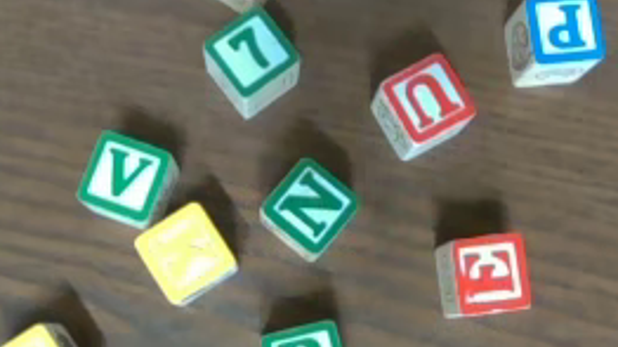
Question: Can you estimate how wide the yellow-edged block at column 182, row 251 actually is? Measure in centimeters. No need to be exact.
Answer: 3 centimeters, roughly.

